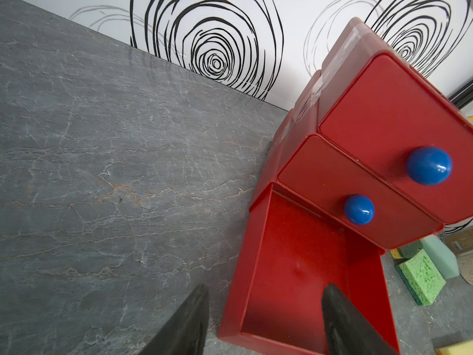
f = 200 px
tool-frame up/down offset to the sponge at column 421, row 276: down by 24.1 cm
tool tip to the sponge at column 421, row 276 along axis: 19.9 cm
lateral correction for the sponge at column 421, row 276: right
